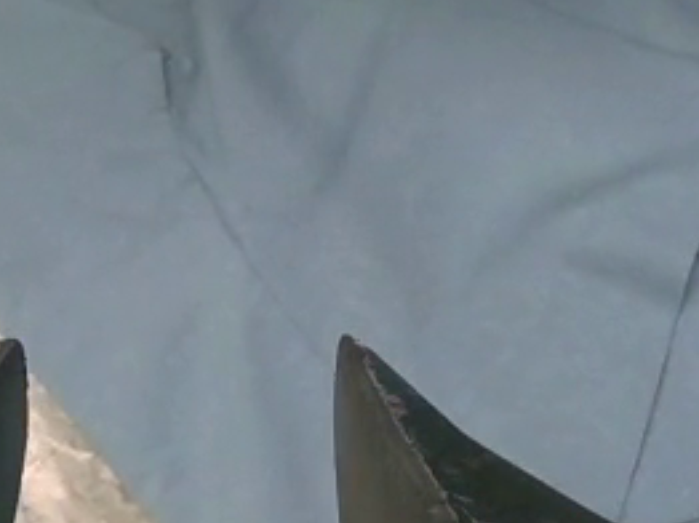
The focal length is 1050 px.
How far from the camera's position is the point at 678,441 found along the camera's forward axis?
366 mm

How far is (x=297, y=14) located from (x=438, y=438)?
1.015ft

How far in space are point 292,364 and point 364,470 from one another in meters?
0.252

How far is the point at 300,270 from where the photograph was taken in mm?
378

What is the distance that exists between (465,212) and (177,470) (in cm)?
13.7

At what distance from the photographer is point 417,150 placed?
1.269 ft

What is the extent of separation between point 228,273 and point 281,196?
3.4 centimetres

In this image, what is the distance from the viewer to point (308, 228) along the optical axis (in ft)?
1.250

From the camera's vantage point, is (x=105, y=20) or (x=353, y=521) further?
(x=105, y=20)

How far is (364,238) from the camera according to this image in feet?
1.248

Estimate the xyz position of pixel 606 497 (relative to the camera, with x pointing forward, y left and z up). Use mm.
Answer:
(362, -84, -78)

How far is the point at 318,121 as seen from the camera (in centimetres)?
38.9

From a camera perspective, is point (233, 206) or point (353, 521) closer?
point (353, 521)

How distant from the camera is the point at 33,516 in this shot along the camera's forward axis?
1.190ft

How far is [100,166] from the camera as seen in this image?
0.387 meters

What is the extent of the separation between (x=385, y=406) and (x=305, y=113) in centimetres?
28.1

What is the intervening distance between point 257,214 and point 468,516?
11.79 inches

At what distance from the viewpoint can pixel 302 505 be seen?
363mm

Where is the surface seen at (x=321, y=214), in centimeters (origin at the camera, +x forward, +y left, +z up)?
(38.2, 1.1, 1.7)

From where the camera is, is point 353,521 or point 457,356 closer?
point 353,521

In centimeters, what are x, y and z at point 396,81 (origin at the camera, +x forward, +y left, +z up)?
(39.2, -1.6, 6.7)
